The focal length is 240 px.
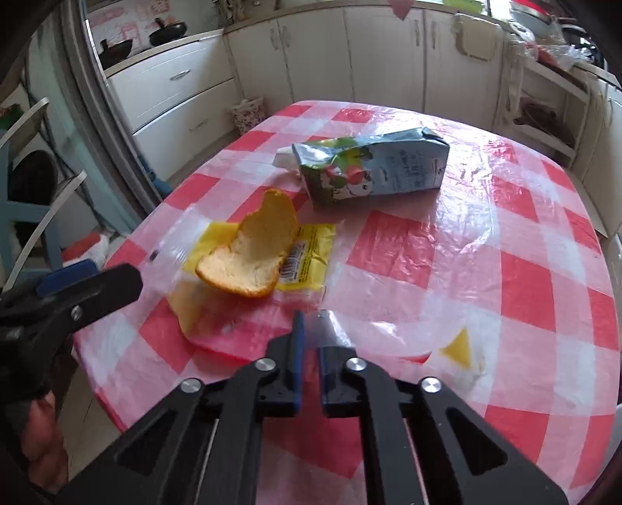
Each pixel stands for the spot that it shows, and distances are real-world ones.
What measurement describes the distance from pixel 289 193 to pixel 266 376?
16.4 cm

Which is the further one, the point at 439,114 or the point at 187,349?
the point at 439,114

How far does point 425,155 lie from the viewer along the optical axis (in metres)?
0.162

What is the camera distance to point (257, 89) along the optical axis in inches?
46.51

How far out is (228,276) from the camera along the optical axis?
0.139 metres

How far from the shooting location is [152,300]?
152 mm

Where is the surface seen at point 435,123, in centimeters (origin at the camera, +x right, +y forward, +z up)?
(18.3, 27.4, 20.0)

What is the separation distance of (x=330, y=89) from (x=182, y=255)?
1.285 meters

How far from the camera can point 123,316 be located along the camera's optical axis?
0.475 feet

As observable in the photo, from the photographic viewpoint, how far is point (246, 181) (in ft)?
0.744

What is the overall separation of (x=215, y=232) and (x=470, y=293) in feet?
0.612

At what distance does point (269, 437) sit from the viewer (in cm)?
9.2

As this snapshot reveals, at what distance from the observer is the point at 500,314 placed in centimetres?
11.2

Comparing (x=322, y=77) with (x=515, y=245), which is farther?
(x=322, y=77)

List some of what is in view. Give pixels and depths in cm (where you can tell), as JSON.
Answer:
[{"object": "crumpled white tissue", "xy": [285, 157], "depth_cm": 21.0}, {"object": "clear-and-yellow plastic wrapper", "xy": [311, 248]}, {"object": "crushed juice carton", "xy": [373, 166], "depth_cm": 16.6}, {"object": "floral waste bin", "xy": [248, 113], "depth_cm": 116.8}, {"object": "small yellow scrap", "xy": [459, 345], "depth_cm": 10.8}, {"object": "orange peel", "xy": [253, 253], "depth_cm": 15.5}]

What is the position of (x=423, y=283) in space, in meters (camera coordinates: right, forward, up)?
(0.070, 0.136, -0.015)

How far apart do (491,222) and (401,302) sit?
0.117 metres

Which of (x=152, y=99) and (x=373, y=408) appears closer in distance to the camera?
(x=373, y=408)
